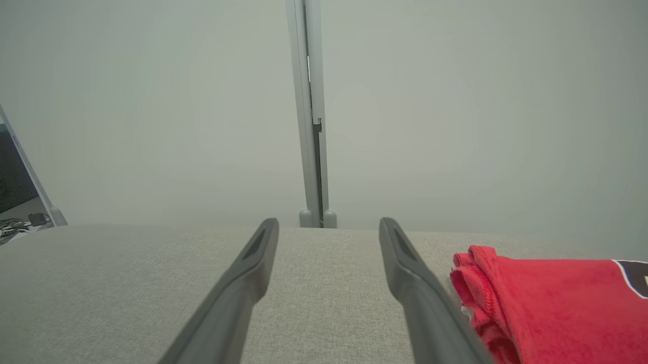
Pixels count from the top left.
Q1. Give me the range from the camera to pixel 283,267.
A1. 32.5 centimeters

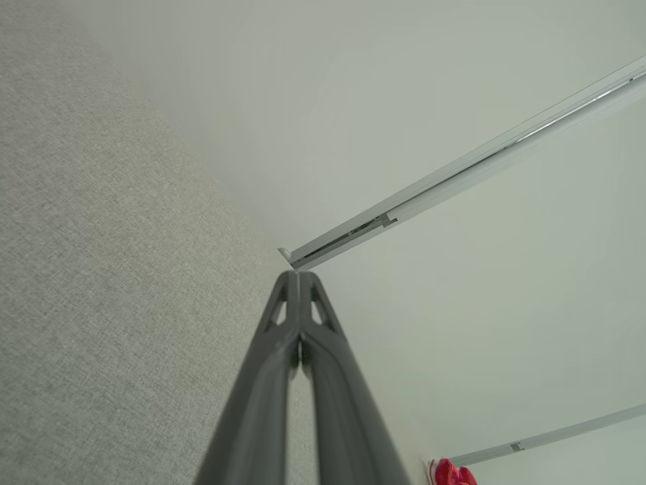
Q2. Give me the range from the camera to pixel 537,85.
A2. 65.5 centimeters

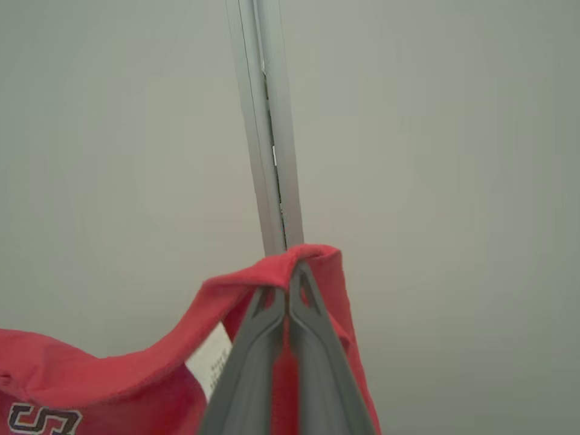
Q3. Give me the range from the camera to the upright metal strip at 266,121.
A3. 48.4 centimeters

